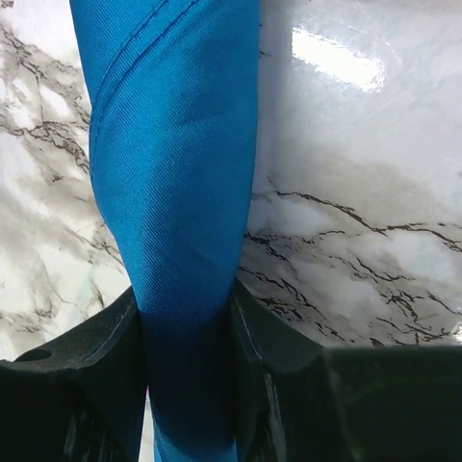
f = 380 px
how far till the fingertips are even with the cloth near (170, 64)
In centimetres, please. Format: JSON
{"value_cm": 1.5}
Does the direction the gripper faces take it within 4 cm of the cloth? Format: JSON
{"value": false}
